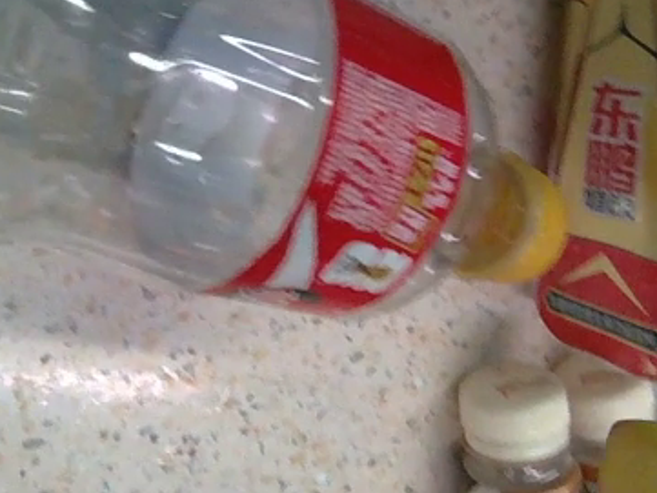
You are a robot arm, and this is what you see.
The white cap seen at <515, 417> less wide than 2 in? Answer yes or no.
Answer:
Yes.
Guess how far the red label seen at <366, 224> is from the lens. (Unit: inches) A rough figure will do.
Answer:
4 in.
